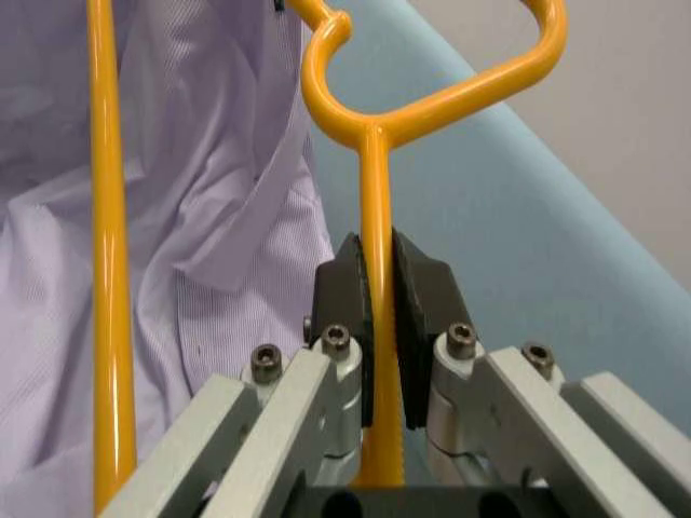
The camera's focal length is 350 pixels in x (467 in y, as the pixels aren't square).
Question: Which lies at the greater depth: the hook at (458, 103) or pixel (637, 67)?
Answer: Pixel (637, 67)

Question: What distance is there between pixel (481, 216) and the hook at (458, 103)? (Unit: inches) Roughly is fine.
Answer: Approximately 17 inches

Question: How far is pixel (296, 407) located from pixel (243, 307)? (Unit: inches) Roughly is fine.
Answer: Approximately 11 inches

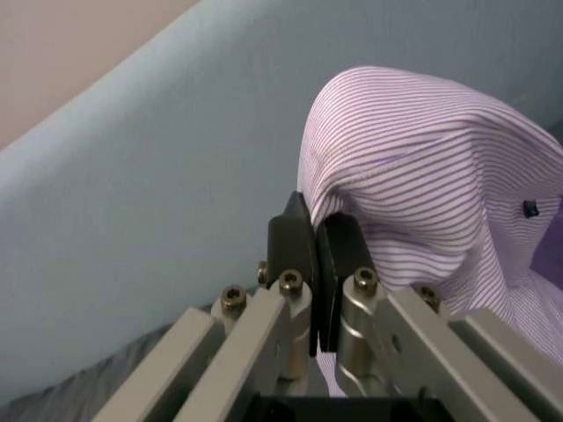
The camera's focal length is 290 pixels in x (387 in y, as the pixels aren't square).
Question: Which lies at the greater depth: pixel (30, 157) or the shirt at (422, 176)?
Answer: Pixel (30, 157)

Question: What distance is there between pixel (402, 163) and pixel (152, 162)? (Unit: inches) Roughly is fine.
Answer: Approximately 18 inches

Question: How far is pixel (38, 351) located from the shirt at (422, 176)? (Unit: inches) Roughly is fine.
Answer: Approximately 35 inches

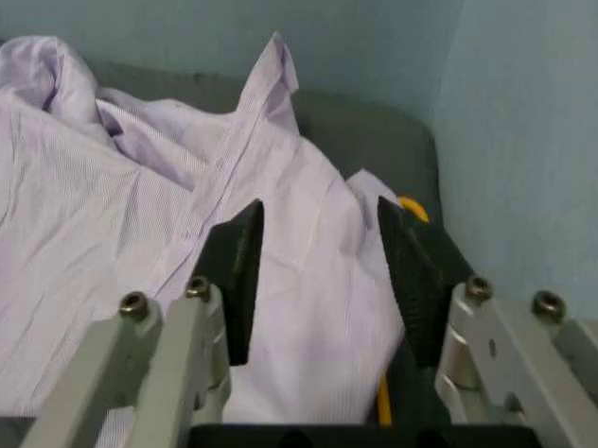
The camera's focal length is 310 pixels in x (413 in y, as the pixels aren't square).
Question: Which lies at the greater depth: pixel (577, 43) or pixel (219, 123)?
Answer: Pixel (219, 123)

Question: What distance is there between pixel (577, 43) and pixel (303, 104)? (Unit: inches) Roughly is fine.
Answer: Approximately 15 inches

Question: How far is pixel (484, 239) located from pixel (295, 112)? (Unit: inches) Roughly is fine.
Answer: Approximately 13 inches

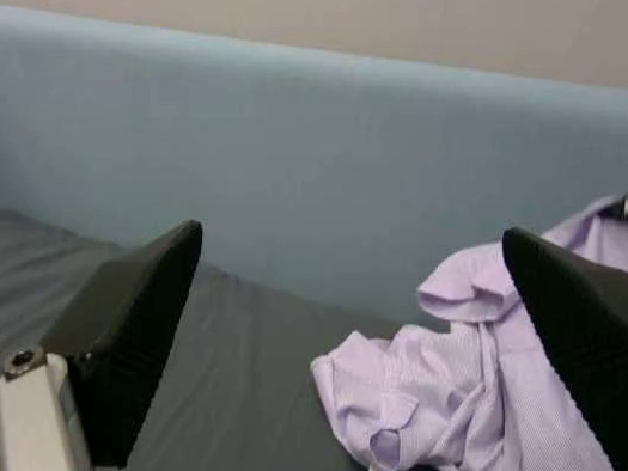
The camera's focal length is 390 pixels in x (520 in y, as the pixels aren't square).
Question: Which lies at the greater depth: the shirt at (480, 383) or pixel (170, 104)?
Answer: Pixel (170, 104)

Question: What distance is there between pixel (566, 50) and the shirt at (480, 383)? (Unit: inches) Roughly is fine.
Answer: Approximately 22 inches

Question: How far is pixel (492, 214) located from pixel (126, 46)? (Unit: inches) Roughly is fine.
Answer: Approximately 31 inches

